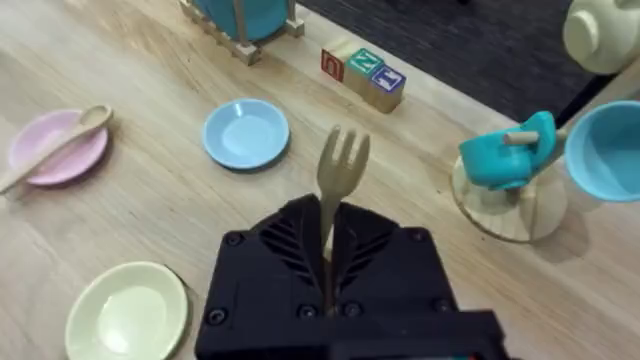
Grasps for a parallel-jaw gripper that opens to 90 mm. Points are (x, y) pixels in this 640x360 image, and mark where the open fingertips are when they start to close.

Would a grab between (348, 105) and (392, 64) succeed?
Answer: Yes

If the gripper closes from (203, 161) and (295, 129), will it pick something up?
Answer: Yes

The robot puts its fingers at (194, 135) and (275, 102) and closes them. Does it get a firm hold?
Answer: Yes

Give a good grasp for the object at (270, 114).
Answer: [[198, 147], [294, 129]]

